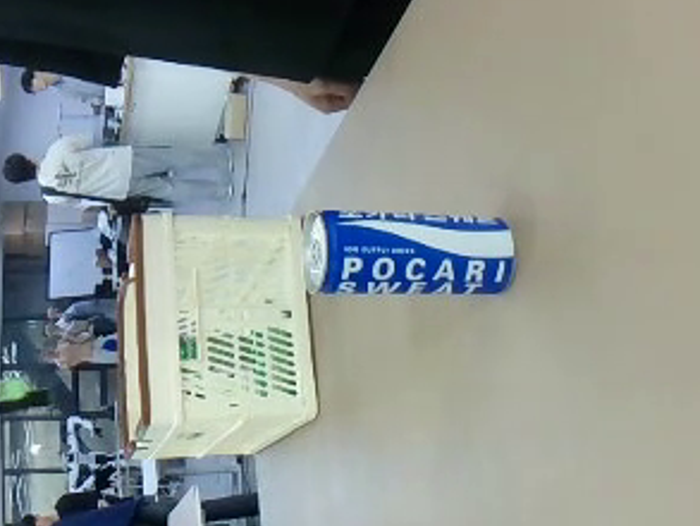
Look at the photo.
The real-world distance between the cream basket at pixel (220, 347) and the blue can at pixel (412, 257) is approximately 47.6 cm.
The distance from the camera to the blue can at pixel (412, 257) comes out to 52.0 cm.
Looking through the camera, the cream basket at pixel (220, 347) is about 95.0 cm away.
